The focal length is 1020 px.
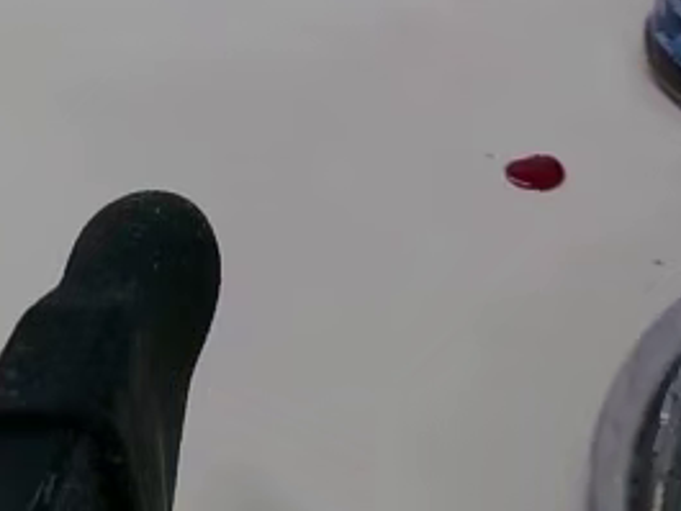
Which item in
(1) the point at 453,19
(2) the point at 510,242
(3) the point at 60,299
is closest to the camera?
(3) the point at 60,299

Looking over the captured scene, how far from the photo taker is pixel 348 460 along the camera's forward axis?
6.99 inches

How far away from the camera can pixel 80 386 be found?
0.071 metres

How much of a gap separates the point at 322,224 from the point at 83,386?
147 millimetres

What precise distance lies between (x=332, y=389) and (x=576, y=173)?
85 mm

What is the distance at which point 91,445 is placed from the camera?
0.070m

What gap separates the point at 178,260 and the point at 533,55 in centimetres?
19.1

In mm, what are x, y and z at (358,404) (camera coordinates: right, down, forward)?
(3, 27, 186)

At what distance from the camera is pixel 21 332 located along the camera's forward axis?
0.079 meters

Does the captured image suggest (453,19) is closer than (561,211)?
No

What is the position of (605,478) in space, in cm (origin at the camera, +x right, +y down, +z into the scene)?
(4.4, 3.7, 16.7)

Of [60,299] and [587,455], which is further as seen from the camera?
[587,455]

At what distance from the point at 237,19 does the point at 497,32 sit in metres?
0.071

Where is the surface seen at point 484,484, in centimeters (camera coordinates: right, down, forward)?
(2.5, 3.9, 17.6)

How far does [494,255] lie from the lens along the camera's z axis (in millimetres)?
214

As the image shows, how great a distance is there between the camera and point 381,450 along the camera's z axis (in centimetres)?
17.9

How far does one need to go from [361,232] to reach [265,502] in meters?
0.066

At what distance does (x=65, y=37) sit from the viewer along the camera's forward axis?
251 millimetres

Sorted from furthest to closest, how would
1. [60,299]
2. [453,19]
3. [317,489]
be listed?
[453,19]
[317,489]
[60,299]

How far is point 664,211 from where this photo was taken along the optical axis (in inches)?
8.90

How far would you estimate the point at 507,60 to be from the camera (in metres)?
0.262

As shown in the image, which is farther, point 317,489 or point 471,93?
point 471,93
